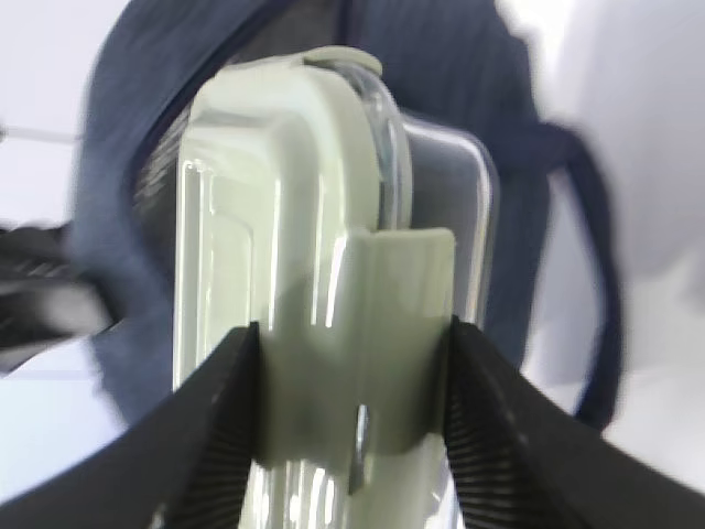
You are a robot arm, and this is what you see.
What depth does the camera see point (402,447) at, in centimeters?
about 9.8cm

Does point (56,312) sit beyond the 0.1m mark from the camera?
yes

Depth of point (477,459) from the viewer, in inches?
about 3.5in

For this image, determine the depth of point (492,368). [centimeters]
about 9.4cm

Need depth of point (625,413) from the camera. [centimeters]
about 29.3cm

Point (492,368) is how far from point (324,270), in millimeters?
about 34mm

